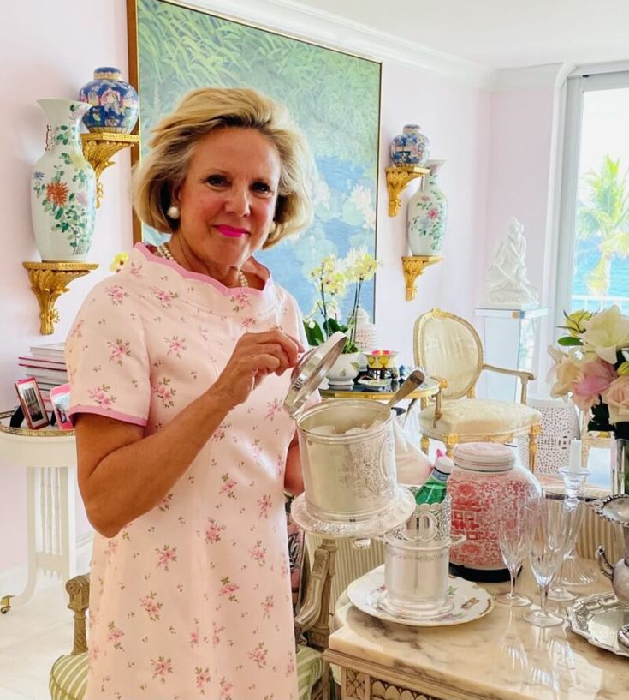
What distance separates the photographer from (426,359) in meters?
4.71

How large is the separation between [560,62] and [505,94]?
50cm

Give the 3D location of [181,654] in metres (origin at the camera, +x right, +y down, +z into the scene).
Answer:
(-0.19, 0.44, 1.17)

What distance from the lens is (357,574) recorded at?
6.66ft

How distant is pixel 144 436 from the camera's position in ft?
3.73

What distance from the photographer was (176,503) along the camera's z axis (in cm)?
115

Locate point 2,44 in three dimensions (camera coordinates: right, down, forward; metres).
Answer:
(-1.10, -1.07, 2.83)

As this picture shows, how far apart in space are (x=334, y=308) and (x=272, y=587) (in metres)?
2.91

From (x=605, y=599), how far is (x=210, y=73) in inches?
120

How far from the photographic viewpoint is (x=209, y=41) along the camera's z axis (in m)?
3.64

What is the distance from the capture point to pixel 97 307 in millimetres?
1116

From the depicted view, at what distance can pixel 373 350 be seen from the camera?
401 centimetres

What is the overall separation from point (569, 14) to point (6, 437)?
142 inches

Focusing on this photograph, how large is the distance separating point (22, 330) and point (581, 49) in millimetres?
4021

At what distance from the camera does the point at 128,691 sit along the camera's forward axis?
1172 mm

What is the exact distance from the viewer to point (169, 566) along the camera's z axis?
3.79 ft

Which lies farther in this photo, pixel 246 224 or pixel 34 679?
pixel 34 679

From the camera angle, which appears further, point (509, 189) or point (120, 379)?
point (509, 189)

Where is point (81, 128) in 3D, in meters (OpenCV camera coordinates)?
(-0.91, -0.86, 3.14)

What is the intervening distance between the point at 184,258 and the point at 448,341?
3717mm

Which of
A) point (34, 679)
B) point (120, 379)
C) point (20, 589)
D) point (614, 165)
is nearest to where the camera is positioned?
point (120, 379)

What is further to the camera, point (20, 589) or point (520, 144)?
point (520, 144)

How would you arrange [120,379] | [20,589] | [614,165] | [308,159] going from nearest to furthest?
[120,379], [308,159], [20,589], [614,165]
